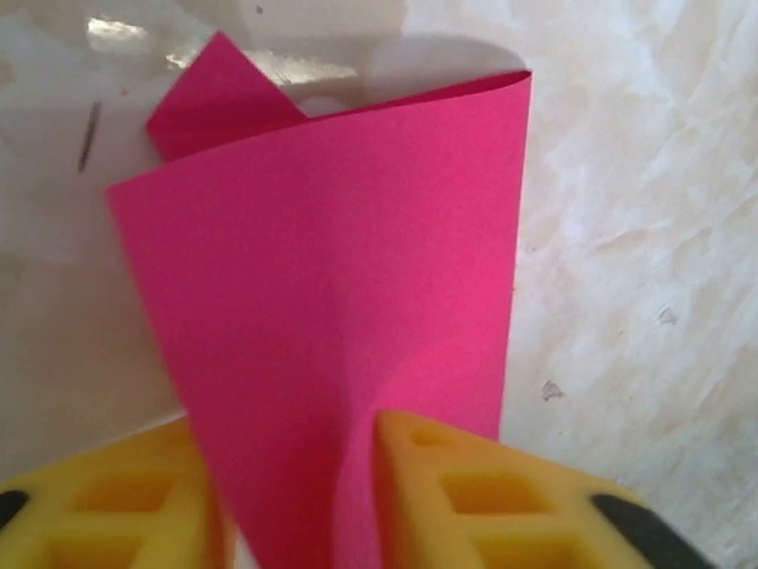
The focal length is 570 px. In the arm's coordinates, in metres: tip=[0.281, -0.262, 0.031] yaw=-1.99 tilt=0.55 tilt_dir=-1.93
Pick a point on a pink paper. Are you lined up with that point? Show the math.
Pink paper: pixel (322, 262)
Where the gripper would land: (261, 377)
Offset right in the image: about 0.008 m
Offset up in the image: about 0.027 m
Image right, in the arm's axes = (cos(yaw), sin(yaw)) = (cos(-1.99), sin(-1.99)) = (-0.407, -0.913)
Image up, in the arm's axes = (-sin(yaw), cos(yaw)) = (0.913, -0.407)
Move = offset right * image right + offset up * image up = 0.008 * (-0.407, -0.913) + 0.027 * (0.913, -0.407) = (0.021, -0.018) m
New position = tip + move = (0.281, -0.262) + (0.021, -0.018) = (0.302, -0.280) m
Distance to move = sqrt(0.021^2 + (-0.018)^2) = 0.028 m
Lined up (within 0.02 m)? 0.028 >= 0.02, so no
